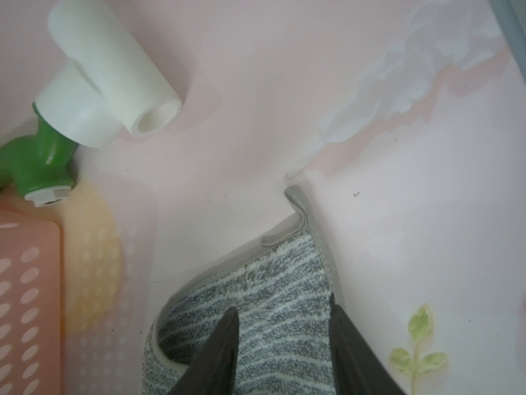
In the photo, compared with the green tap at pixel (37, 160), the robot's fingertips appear lower.
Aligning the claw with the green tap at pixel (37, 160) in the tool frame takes 16.0 centimeters left and 4.2 centimeters up.
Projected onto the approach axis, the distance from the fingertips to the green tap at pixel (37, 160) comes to 7.3 centimeters.
